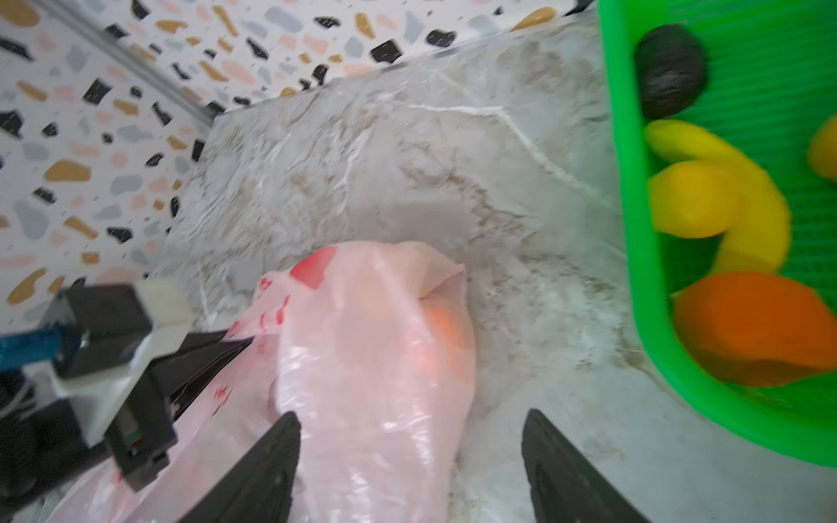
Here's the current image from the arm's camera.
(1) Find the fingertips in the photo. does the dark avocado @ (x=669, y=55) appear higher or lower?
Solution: Higher.
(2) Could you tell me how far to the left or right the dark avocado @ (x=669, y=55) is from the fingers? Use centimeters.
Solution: 21.7 cm right.
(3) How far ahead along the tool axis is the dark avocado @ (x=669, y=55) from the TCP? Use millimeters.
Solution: ~224 mm.
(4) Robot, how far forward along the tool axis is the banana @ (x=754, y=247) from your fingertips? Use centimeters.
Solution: ~11.9 cm.
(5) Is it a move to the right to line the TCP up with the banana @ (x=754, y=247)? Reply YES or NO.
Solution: YES.
